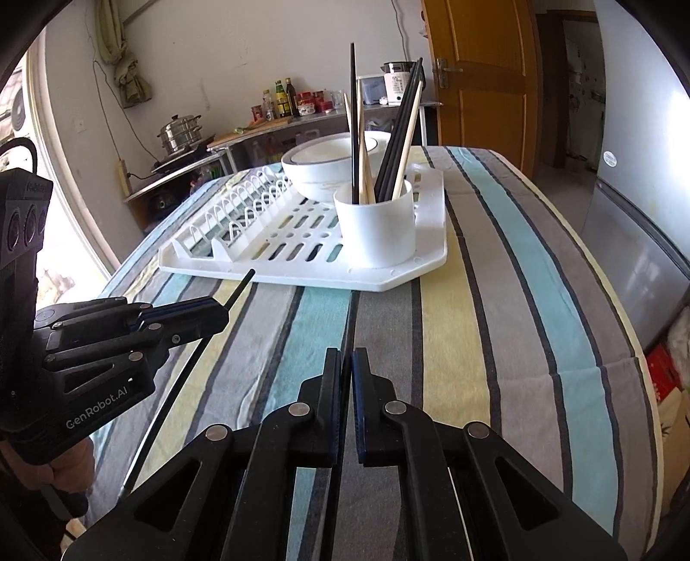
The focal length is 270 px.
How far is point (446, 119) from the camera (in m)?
1.168
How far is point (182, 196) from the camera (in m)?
1.330
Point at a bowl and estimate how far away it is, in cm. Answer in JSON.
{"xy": [317, 166], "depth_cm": 26.6}
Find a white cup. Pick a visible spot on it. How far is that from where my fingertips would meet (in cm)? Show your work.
Where the fingertips would meet: at (345, 363), depth ≈ 12.9 cm
White cup: at (377, 232), depth ≈ 20.6 cm
Forward = object depth − fingertip depth = 20.6 − 12.9 = 7.7 cm
Right of the fingertips ≈ 2.6 cm
Down from the fingertips ≈ -8.2 cm
Distance = √(forward² + right² + down²) = √(7.7² + 2.6² + (-8.2)²) = 11.5 cm
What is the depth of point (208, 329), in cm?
13.9
